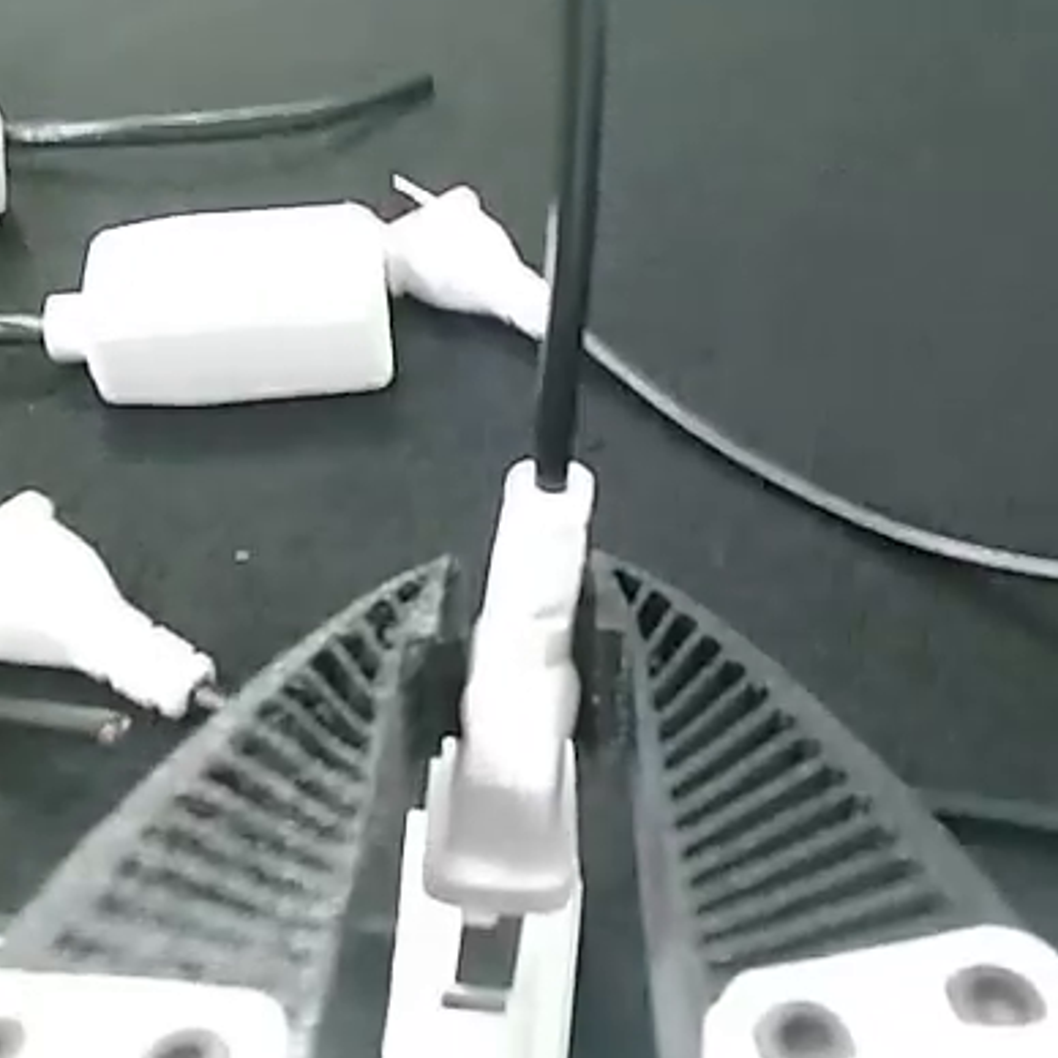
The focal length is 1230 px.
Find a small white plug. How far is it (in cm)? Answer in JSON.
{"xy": [17, 590], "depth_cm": 16.0}
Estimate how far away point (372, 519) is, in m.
0.18
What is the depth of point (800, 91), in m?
0.27
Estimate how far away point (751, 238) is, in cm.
23.2
